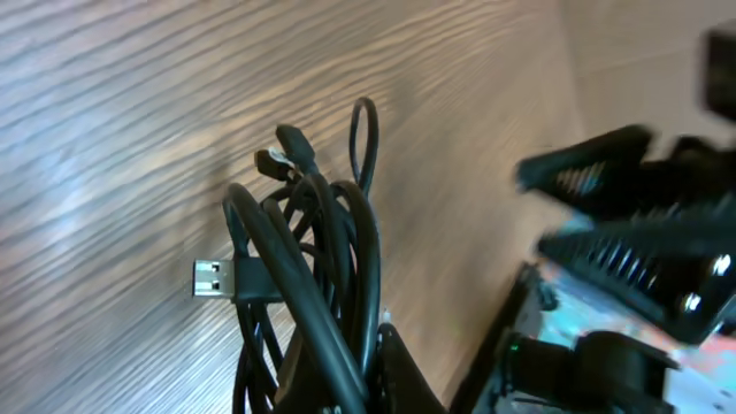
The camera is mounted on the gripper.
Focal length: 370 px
Need the farther of the surface at (38,59) and the surface at (206,327) from the camera.
surface at (206,327)
Need the farther of the surface at (188,291) and the surface at (697,50) from the camera.
surface at (697,50)
Need the farther of the surface at (711,106) and the surface at (419,329) from the camera.
surface at (419,329)
depth of the surface at (584,129)
Report lengths in millimeters. Digits only.
769
